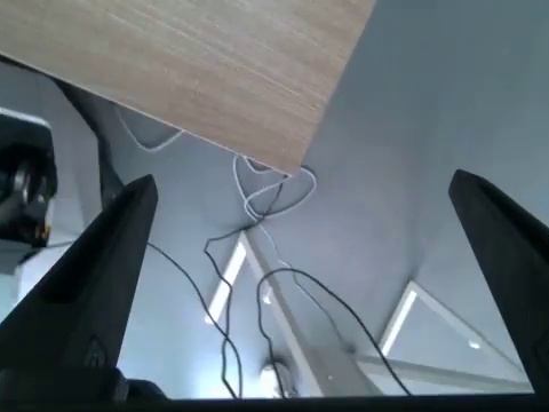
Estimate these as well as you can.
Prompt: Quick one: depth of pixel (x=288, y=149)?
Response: 1.3 ft

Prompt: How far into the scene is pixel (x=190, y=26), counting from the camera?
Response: 1.1 ft

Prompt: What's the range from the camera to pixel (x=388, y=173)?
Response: 4.3 ft

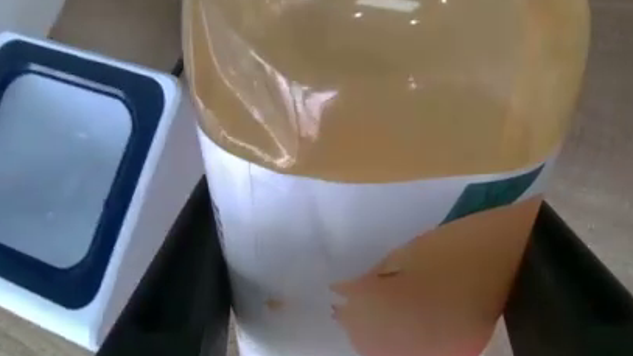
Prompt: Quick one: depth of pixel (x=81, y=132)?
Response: 0.6 ft

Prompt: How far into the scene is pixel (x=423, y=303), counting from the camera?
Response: 0.3 ft

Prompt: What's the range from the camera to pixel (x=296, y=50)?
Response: 0.2 ft

